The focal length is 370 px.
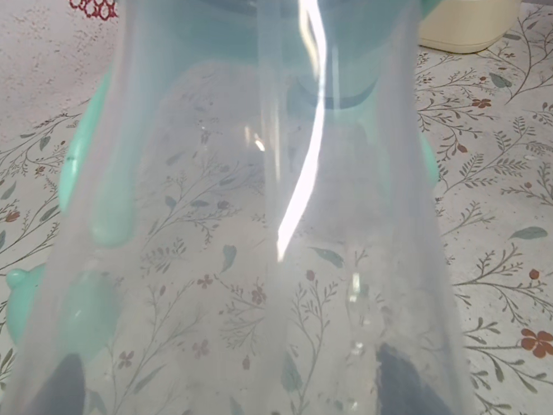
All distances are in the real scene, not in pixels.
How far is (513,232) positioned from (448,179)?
66mm

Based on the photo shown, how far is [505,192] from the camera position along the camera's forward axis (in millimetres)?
338

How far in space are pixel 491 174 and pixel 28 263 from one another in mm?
437

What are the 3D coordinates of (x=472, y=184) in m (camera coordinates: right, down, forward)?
(0.170, -0.022, 0.349)

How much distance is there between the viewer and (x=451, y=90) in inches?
17.39

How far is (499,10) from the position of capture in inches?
17.97

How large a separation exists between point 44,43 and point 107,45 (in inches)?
3.68

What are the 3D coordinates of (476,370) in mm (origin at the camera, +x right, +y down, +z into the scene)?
(120, 90, 256)

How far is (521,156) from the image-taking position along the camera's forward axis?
0.364 metres

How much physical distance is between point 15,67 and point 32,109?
0.063 m

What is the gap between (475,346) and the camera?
0.869 ft

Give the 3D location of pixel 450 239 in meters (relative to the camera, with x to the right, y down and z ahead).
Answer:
(0.134, 0.021, 0.315)

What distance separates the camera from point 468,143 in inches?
15.07

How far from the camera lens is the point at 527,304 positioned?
0.909 ft

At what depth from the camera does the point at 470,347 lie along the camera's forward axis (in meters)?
0.265

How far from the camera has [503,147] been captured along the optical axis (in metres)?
0.374
